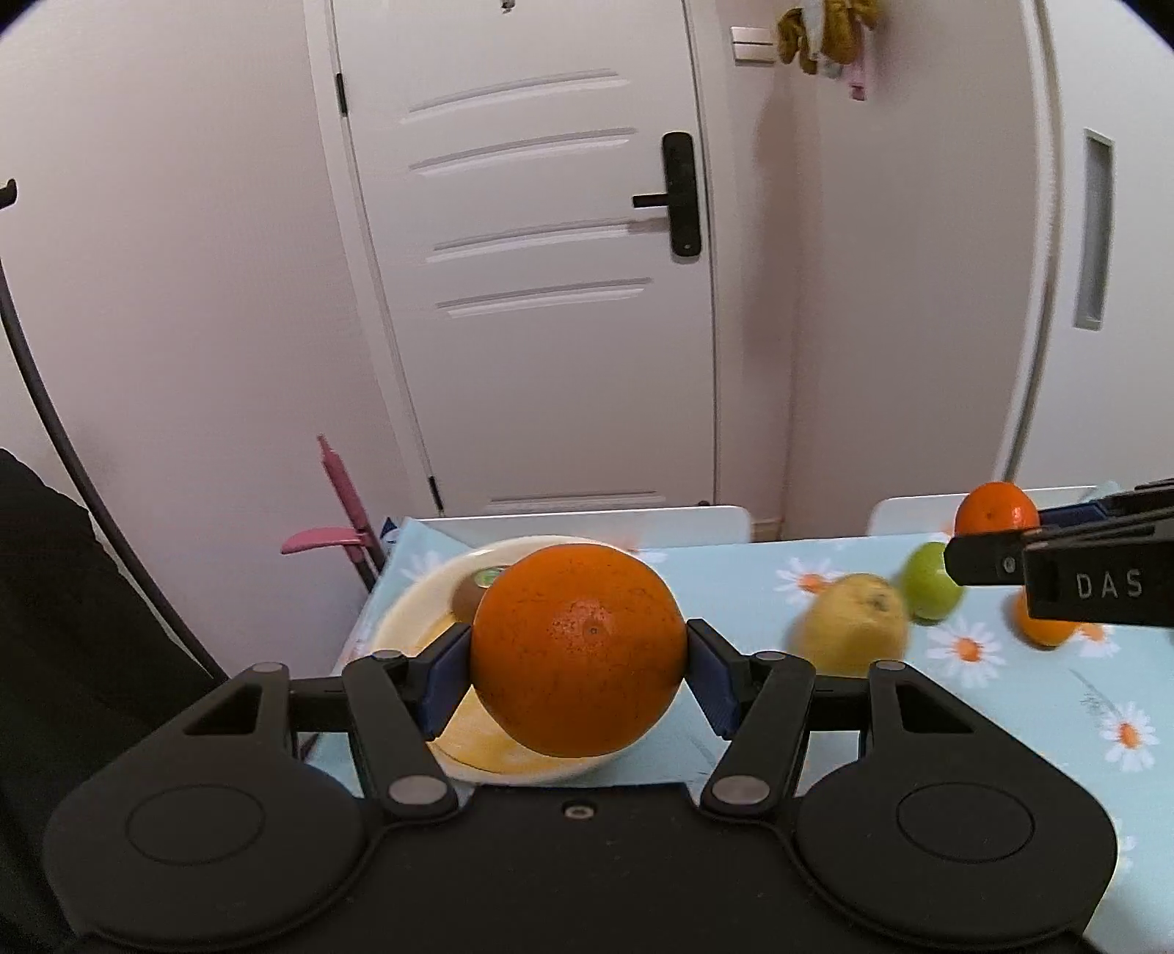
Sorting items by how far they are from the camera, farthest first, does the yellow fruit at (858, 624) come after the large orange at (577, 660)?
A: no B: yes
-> A
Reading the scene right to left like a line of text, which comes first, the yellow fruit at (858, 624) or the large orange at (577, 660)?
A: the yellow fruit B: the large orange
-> A
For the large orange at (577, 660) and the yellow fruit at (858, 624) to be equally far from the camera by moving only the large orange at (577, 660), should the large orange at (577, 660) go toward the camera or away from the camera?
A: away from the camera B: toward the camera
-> A
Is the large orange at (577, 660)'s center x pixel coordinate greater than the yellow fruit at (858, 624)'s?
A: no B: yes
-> A
